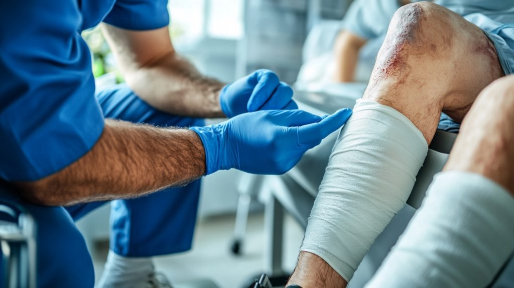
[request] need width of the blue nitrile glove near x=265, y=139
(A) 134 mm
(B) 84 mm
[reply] B
